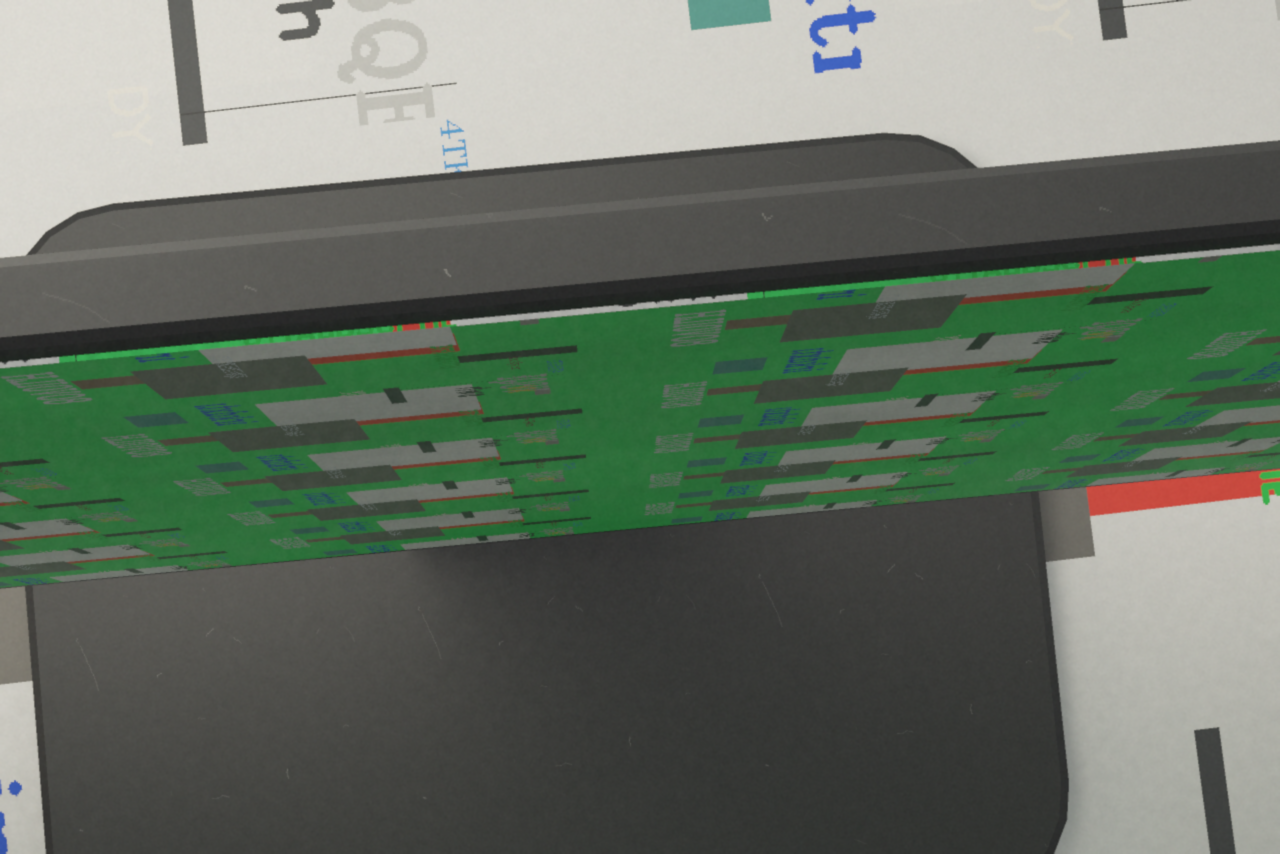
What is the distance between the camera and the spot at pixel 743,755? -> 73.3 centimetres
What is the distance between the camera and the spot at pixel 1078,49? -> 75.8 centimetres
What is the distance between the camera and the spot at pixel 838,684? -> 73.5 centimetres
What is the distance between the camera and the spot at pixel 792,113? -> 75.6 centimetres
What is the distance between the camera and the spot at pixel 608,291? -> 29.3 centimetres
